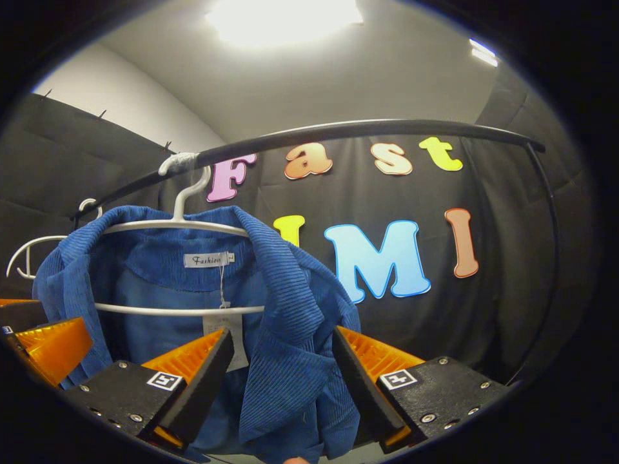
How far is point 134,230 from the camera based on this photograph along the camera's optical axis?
0.15 metres

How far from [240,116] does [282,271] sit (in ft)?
8.40

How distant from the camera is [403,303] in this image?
599mm

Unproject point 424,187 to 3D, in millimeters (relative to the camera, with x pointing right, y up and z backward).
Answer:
(481, 206, -744)

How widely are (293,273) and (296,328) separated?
0.06 meters

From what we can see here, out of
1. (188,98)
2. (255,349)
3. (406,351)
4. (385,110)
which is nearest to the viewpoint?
(255,349)

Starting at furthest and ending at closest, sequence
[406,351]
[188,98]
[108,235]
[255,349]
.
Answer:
1. [188,98]
2. [406,351]
3. [255,349]
4. [108,235]

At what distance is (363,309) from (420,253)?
0.937ft

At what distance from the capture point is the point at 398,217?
713 millimetres

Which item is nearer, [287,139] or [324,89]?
[287,139]

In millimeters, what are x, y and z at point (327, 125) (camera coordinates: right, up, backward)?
(18, 105, -158)

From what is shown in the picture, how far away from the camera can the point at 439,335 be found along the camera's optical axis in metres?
0.56

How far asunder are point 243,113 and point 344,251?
2.26m

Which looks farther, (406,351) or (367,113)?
(367,113)

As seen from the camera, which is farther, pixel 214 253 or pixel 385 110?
pixel 385 110

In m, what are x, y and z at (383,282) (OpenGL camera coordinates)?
(0.247, -0.184, -0.628)

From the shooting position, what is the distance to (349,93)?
175.3 centimetres

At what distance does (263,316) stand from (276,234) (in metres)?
0.10

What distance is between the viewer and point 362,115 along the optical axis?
2093mm

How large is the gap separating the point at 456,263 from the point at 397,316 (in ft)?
1.00

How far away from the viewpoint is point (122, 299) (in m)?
0.13

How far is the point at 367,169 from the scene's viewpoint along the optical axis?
0.84 m

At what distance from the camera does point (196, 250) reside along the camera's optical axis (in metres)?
0.19
